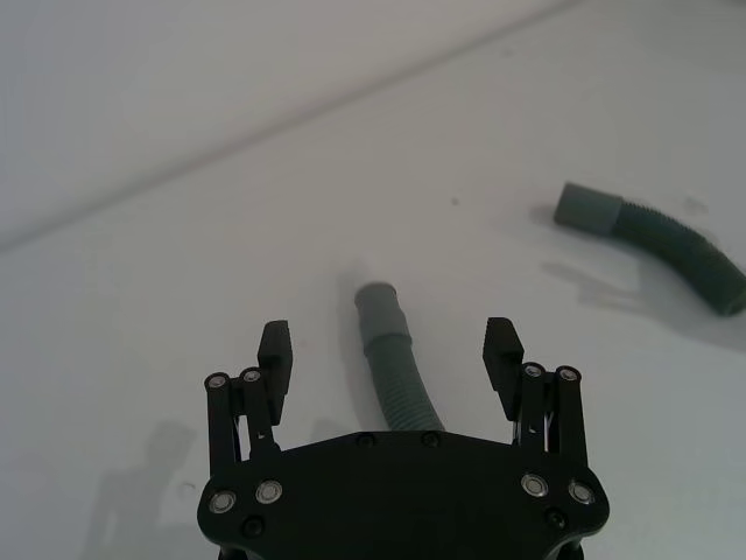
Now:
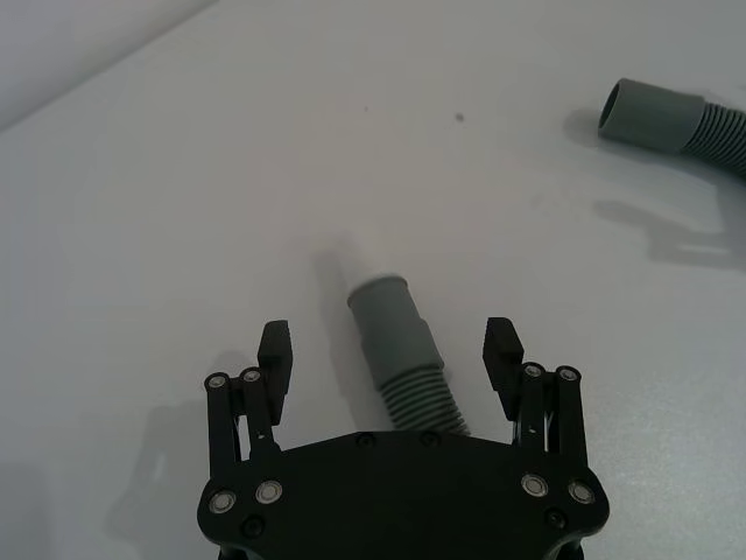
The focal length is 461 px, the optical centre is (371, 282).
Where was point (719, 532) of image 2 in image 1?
hidden
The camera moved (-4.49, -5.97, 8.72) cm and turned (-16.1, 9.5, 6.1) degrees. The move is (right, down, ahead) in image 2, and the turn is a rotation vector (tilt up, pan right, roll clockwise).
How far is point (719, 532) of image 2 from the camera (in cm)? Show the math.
In image 1: hidden, so can't triangulate
Depth by eye ≈ 15.2 cm
